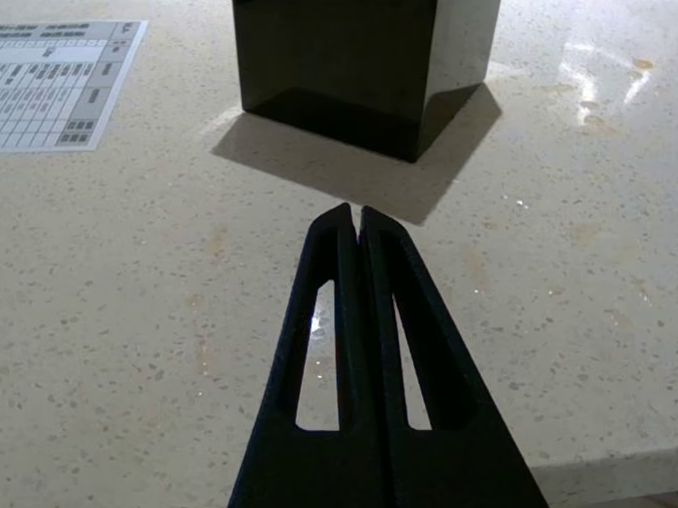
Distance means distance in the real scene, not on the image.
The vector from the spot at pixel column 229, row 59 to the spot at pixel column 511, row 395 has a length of 366 mm.
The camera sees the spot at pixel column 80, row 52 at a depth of 534 mm.
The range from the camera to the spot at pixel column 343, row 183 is 402 mm.
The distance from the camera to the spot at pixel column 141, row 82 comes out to 496 mm.
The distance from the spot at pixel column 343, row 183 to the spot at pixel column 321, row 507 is 335 mm.
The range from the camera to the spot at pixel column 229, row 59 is 527 mm.
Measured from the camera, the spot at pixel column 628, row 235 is 371 mm away.
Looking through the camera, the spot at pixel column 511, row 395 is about 286 mm away.
